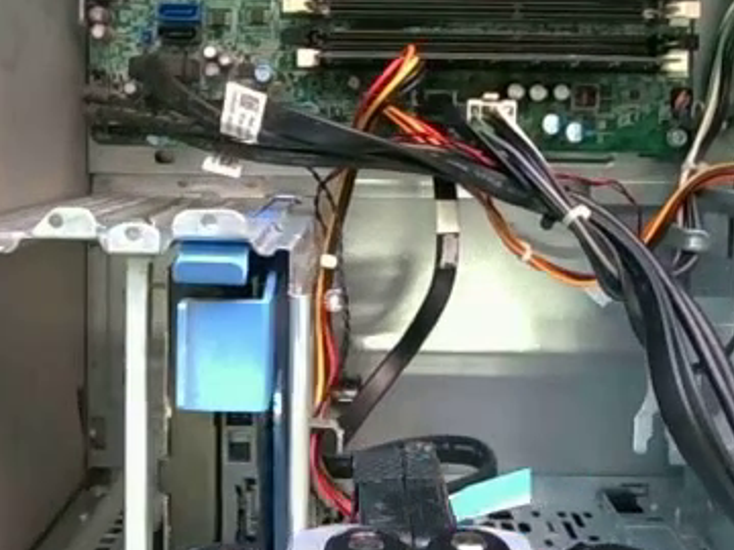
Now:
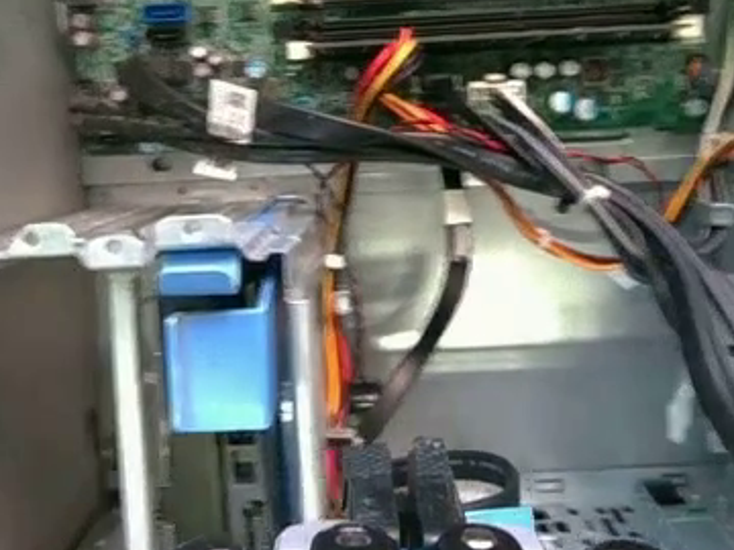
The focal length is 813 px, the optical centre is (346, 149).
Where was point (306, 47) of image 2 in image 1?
[314, 55]
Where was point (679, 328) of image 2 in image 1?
[648, 345]
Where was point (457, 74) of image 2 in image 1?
[455, 90]
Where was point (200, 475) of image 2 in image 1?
[198, 451]
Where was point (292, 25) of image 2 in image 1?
[302, 33]
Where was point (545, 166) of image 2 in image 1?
[534, 183]
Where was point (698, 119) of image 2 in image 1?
[678, 148]
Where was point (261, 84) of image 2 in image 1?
[267, 87]
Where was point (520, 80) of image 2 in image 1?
[513, 100]
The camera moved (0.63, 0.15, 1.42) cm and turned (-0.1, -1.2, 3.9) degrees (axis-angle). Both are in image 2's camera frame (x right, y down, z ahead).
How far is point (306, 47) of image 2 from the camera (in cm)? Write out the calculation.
Match in image 1: (314, 55)
Lens distortion: small
Corrected for the turn = (314, 55) rotated by (0.1, 1.2, -3.9) degrees = (325, 55)
Disparity in x = 325 - 306 = 19 px
Pixels from centre = 325 - 346 = -21 px
Depth = (focal length * move right - pixels from centre * move ahead) / disparity = (813 * 0.63 - (-21) * 1.42) / 19 = (512.19 - (-29.82)) / 19 = 542.01 / 19 = 28.5 cm
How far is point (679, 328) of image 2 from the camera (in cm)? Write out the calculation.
Match in image 1: (648, 345)
Lens distortion: small
Corrected for the turn = (648, 345) rotated by (0.1, 1.2, -3.9) degrees = (680, 323)
Disparity in y = 323 - 328 = -5 px, too small to triangulate
Depth: about 22.5 cm
